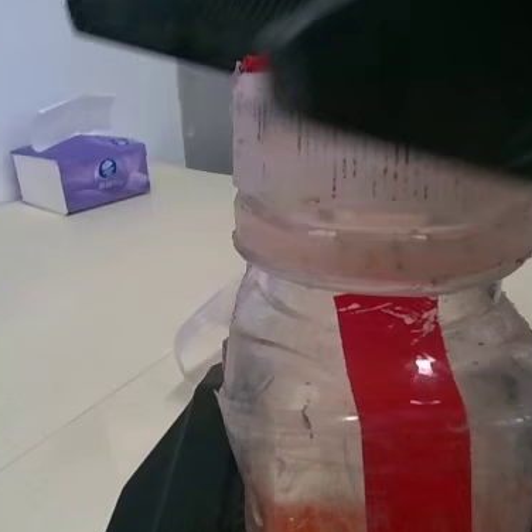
The tissue box at (88, 171) has a width of 8 centimetres.
Measured point to point, the tissue box at (88, 171) and the bottle at (412, 341) are 63 centimetres apart.
Taking its longest dimension, the tissue box at (88, 171) measures about 14 centimetres.
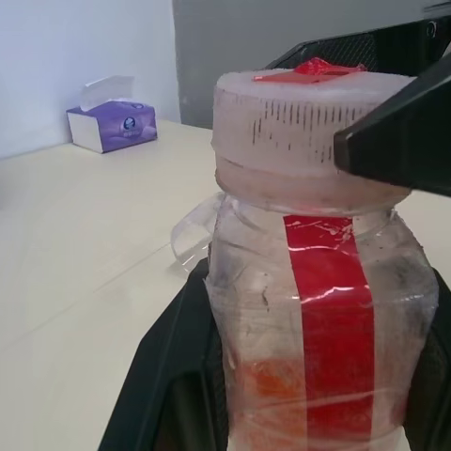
Measured point to point, the tissue box at (117, 124) and the red strip at (336, 307) are 65 centimetres apart.
